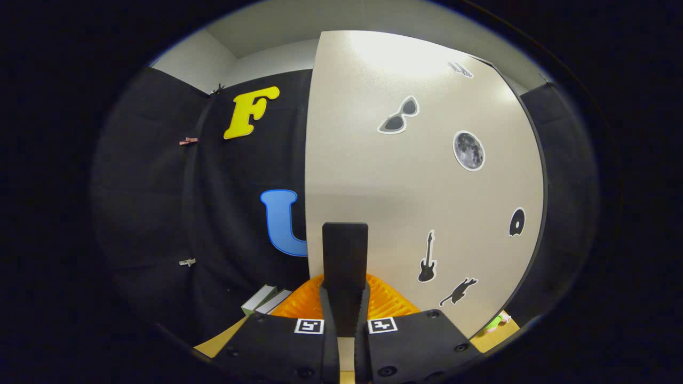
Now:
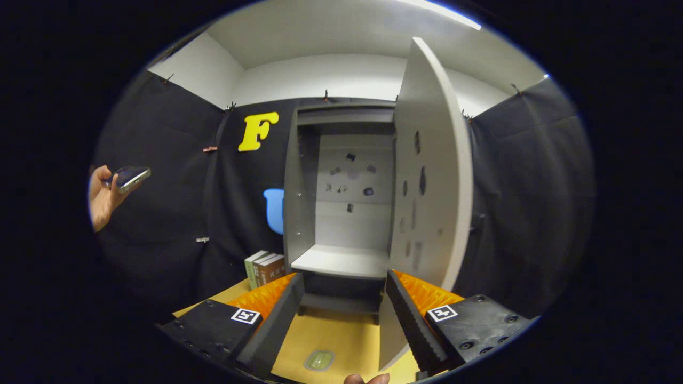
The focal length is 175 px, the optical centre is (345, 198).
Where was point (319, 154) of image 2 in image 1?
hidden
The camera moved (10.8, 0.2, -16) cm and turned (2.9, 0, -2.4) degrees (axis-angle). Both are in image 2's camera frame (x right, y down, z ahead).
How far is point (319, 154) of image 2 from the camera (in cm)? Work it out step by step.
Match in image 1: hidden, so can't triangulate
Depth by eye ≈ 78.9 cm
